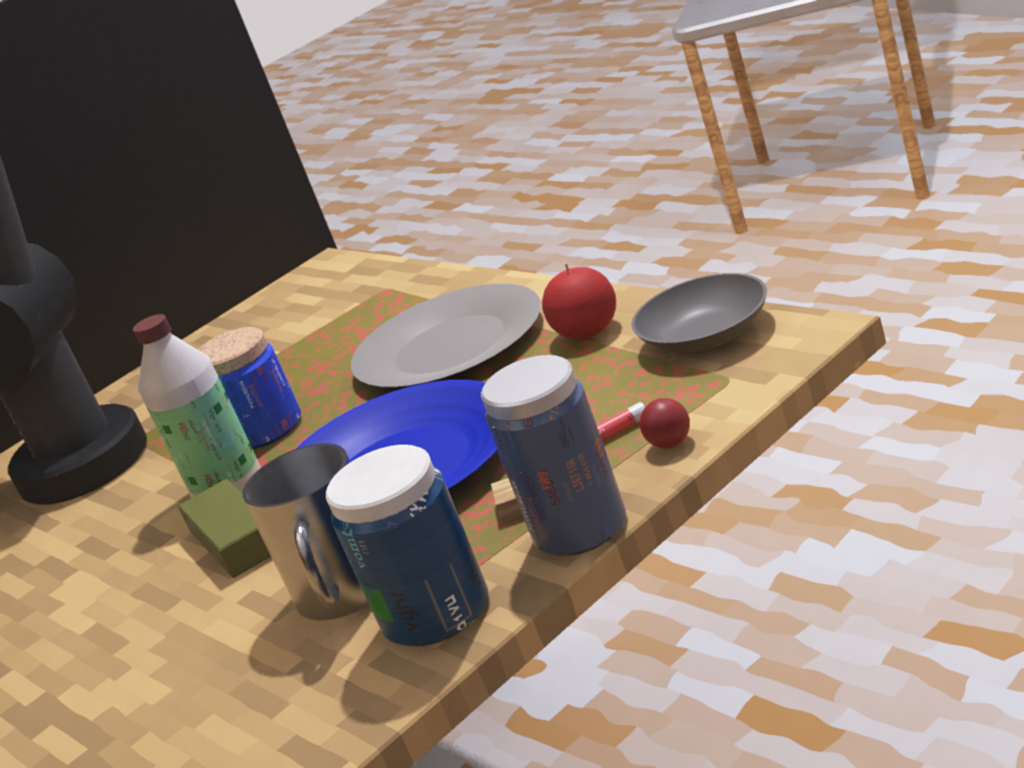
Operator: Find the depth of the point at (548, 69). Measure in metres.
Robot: 4.86 metres.
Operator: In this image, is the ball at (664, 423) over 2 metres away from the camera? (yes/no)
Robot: No.
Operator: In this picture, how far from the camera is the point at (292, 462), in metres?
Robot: 1.18 metres.
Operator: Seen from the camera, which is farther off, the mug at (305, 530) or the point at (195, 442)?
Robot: The point at (195, 442).
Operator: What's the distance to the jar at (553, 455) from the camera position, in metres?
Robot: 1.08 metres.
